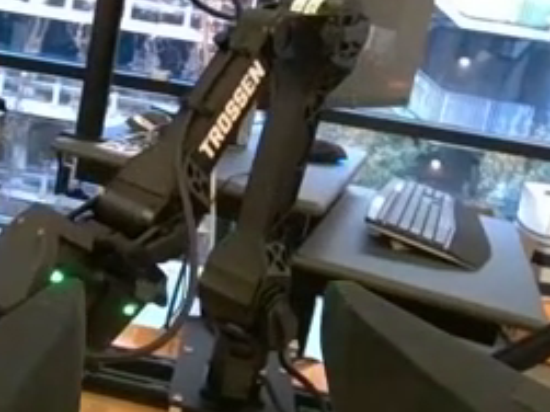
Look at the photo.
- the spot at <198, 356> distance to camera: 78.5 centimetres
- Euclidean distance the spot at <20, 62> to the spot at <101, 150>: 249.0 centimetres
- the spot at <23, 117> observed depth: 340.0 centimetres
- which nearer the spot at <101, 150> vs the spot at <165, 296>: the spot at <165, 296>
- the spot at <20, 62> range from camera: 335.3 centimetres
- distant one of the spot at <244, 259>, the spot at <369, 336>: the spot at <244, 259>
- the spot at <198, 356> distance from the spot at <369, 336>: 71.8 centimetres
